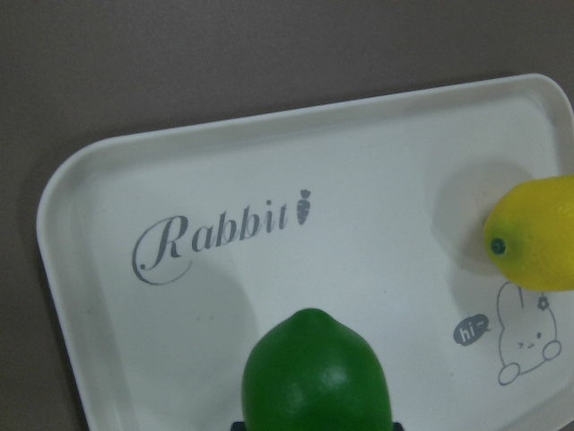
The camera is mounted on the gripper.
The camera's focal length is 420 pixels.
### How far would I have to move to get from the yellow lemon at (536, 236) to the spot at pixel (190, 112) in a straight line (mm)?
That's roughly 178 mm.

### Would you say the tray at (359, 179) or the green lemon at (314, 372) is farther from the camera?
It would be the tray.

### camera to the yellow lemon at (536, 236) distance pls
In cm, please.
20.8 cm or so.

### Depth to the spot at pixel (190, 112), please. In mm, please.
Somewhere near 186 mm.

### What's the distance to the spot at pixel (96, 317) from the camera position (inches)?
About 6.6 in.

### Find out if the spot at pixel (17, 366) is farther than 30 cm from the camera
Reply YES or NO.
NO.

